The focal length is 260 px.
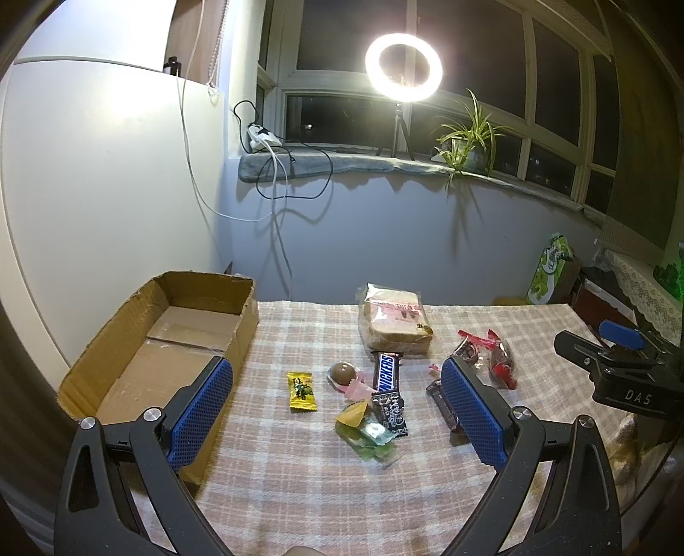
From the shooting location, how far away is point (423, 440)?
0.216 meters

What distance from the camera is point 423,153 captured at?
1.287m

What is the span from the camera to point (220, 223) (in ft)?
2.179

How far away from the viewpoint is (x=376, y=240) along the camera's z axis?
773mm

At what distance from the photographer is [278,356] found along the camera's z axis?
1.009 ft

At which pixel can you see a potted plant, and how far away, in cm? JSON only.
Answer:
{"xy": [468, 146], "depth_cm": 61.5}

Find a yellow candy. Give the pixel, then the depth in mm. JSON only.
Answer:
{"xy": [301, 391], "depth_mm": 256}

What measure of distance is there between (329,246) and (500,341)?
57.1cm

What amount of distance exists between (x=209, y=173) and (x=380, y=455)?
652 mm

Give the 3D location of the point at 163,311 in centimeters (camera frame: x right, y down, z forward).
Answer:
(-26.6, 4.2, 33.9)

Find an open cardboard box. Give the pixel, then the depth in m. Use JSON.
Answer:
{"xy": [170, 341], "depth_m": 0.293}

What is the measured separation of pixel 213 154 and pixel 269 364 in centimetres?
53.9

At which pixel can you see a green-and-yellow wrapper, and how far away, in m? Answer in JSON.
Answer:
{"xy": [364, 433], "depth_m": 0.214}

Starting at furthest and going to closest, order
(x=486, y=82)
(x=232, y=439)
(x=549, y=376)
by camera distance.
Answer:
(x=486, y=82) > (x=549, y=376) > (x=232, y=439)

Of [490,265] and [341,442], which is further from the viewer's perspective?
[490,265]

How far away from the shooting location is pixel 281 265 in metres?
0.805

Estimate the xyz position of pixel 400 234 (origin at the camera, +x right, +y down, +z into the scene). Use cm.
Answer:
(19.1, -15.0, 76.4)

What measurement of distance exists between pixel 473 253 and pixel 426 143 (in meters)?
0.821

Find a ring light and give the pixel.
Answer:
[403, 68]

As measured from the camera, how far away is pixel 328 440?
216 mm

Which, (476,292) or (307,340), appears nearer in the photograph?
(307,340)

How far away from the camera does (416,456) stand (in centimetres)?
20.1

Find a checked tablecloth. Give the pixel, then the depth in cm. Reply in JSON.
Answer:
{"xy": [299, 492], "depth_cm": 16.6}
